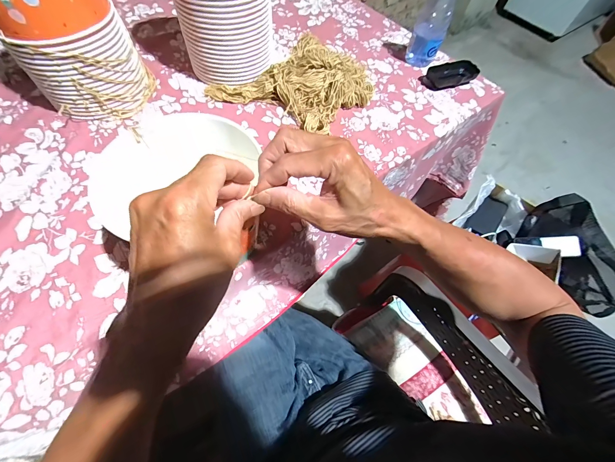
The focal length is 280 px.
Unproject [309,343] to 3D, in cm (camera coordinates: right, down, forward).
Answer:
(0.4, 20.9, 50.9)

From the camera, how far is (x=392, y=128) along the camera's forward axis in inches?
20.39

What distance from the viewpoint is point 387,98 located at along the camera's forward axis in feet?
1.838

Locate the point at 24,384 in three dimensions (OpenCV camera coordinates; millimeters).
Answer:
(-302, 163, 294)

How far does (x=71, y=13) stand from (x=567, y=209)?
3.332ft

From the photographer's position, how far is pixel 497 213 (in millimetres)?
720

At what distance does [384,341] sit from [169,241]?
0.557 metres

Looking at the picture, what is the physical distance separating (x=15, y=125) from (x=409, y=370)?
2.763 ft

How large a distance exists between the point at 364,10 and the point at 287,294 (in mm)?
760

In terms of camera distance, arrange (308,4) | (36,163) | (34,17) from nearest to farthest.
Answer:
(34,17) → (36,163) → (308,4)

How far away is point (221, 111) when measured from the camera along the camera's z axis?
1.689 ft

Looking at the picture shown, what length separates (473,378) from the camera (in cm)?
48.8

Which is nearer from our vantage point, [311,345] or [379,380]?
[379,380]

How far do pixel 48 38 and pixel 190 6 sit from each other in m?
0.205

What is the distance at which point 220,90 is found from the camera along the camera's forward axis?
1.701 ft

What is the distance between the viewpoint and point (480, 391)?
0.485 metres

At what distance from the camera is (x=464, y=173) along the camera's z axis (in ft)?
2.443

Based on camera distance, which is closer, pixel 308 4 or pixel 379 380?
pixel 379 380

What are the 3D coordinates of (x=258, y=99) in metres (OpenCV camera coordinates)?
(-0.094, -0.252, 0.527)

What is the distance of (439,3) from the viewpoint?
1.761 ft

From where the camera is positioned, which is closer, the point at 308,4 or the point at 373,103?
the point at 373,103

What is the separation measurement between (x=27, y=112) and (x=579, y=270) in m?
1.148

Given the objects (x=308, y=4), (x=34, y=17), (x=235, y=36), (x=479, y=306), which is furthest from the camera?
(x=308, y=4)
